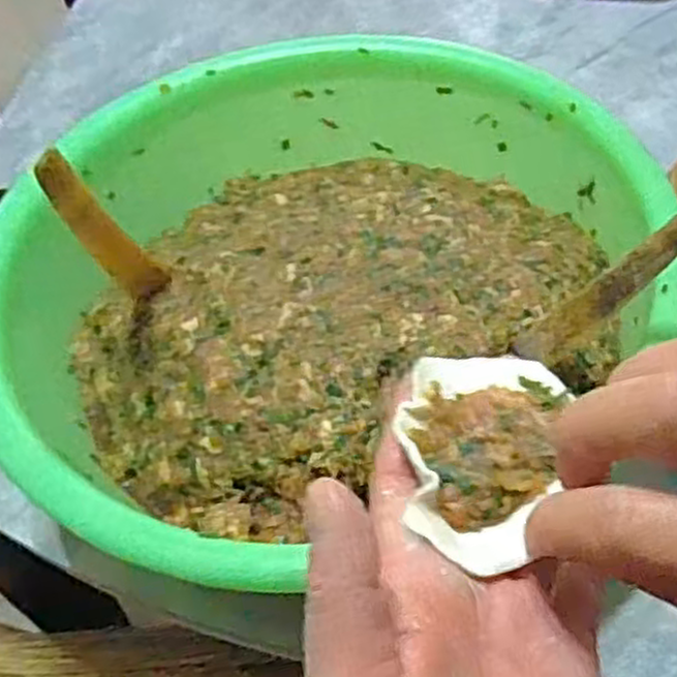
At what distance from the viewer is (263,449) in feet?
1.239

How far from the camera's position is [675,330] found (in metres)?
0.337

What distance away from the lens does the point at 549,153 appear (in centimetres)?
46.8

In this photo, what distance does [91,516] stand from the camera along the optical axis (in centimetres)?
33.2

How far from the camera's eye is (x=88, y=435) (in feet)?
1.379

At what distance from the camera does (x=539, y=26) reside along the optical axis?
70.4 cm

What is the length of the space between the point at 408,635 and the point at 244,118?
38.7cm

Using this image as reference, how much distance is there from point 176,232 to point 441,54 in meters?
0.184

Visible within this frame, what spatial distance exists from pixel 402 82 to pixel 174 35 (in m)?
0.314

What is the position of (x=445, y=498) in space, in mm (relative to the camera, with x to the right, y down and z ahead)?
(33, 48, 231)

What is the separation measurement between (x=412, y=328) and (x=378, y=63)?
0.195 meters

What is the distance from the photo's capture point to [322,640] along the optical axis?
18.2cm

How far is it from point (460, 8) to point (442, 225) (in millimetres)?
373

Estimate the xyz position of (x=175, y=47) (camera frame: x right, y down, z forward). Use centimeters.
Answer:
(-12.2, -23.4, 74.4)

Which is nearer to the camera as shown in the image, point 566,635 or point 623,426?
point 623,426

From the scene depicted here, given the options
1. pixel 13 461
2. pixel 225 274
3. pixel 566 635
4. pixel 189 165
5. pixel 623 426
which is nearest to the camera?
pixel 623 426

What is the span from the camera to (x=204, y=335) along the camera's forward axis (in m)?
0.416

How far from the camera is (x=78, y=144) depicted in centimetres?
47.0

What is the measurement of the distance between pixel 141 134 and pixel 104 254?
11.4cm

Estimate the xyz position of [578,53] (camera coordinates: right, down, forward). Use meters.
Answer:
(0.208, -0.239, 0.678)

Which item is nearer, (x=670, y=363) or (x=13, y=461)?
(x=670, y=363)

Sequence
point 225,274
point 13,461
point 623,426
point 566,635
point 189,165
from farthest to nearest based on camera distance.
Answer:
point 189,165
point 225,274
point 13,461
point 566,635
point 623,426
